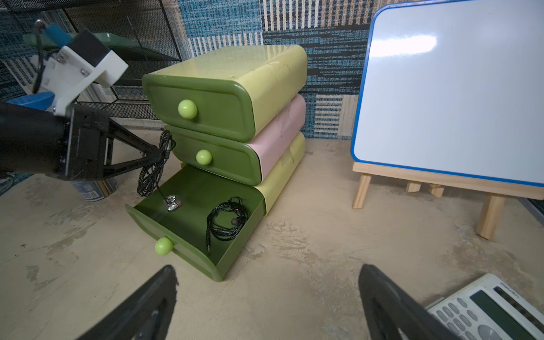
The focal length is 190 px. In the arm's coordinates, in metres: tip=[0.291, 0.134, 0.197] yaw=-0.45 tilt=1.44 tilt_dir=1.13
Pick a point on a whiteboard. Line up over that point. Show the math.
Whiteboard: pixel (456, 97)
Where the gripper would land: below the picture
Gap right in the picture ≈ 0.254 m
Gap up in the picture ≈ 0.218 m
Picture right, in the arm's axes = (cos(yaw), sin(yaw)) = (cos(-0.45), sin(-0.45)) = (0.900, -0.435)
Picture up, in the arm's axes = (-sin(yaw), cos(yaw)) = (0.435, 0.900)
Move = gap right × picture right + gap up × picture up = 0.254 × (0.900, -0.435) + 0.218 × (0.435, 0.900) = (0.323, 0.086) m
Target = tip + move = (0.291, 0.134) + (0.323, 0.086) = (0.614, 0.220) m
Length of the move = √(0.323² + 0.086²) = 0.334 m
Lined up already (within 0.02 m)? 0.334 ≥ 0.02, so no
